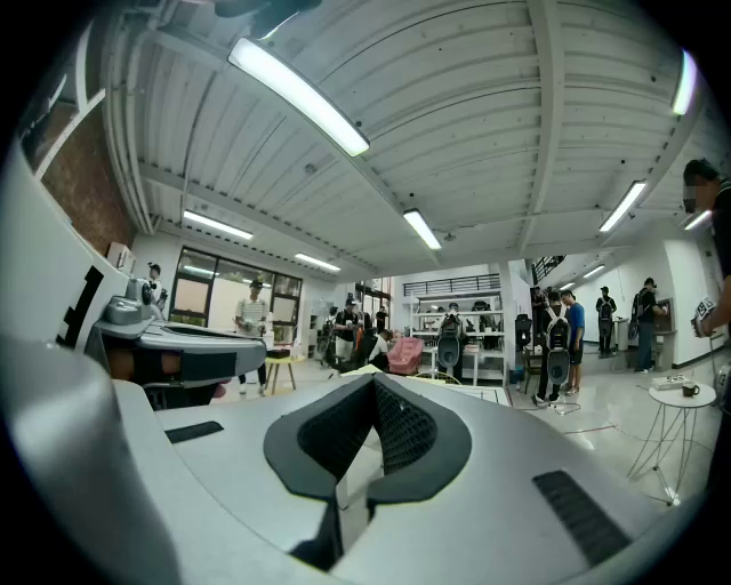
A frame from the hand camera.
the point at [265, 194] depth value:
201 cm
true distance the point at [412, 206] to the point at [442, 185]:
54 cm
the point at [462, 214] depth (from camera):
237 cm
